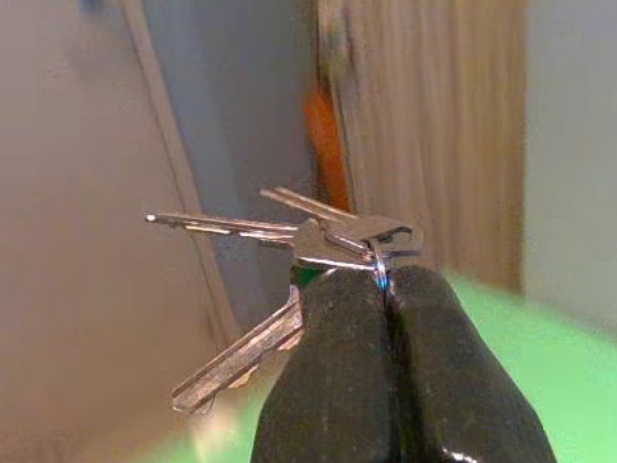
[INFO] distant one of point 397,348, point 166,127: Point 166,127.
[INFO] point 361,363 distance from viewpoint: 2.5 inches.
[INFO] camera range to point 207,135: 39.9 inches.
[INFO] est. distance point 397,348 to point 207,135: 38.7 inches.
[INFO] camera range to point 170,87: 37.7 inches.
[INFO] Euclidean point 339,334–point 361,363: 0.2 inches.
